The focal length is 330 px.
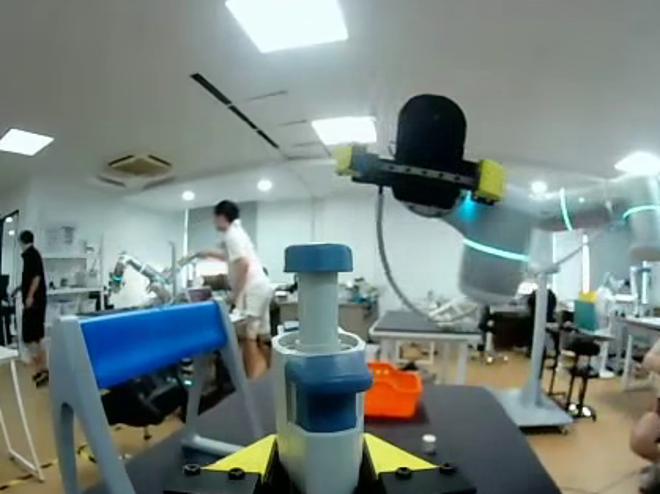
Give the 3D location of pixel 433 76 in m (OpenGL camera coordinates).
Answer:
(0.816, 1.401, -2.344)

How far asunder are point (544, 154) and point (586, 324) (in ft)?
7.457

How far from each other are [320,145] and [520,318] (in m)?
3.644

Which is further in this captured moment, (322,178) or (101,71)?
(322,178)

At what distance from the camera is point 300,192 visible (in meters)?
5.625

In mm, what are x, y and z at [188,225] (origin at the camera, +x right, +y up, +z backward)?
(-2867, 522, -6429)

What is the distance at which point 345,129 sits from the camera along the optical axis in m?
3.380

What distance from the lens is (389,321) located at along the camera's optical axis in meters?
2.414

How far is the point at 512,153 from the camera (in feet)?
11.793

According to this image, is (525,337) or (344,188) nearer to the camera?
(525,337)

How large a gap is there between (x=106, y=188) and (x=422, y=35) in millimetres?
4668

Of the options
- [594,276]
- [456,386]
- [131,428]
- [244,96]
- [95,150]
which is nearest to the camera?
[456,386]

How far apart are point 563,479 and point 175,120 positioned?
162.84 inches

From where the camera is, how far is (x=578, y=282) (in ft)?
16.071

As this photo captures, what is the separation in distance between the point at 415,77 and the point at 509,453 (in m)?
2.641

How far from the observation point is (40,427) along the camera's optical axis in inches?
59.74

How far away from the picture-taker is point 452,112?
0.292 metres

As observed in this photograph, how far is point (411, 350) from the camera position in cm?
405.4

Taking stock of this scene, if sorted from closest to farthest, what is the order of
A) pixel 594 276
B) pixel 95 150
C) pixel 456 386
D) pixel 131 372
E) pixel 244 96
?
pixel 131 372
pixel 456 386
pixel 244 96
pixel 95 150
pixel 594 276

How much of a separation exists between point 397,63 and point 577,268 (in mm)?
5099

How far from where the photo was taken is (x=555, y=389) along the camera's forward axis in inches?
105.94

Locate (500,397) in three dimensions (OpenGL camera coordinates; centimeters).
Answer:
(147.1, -120.3, -236.7)

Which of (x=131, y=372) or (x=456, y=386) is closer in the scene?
(x=131, y=372)
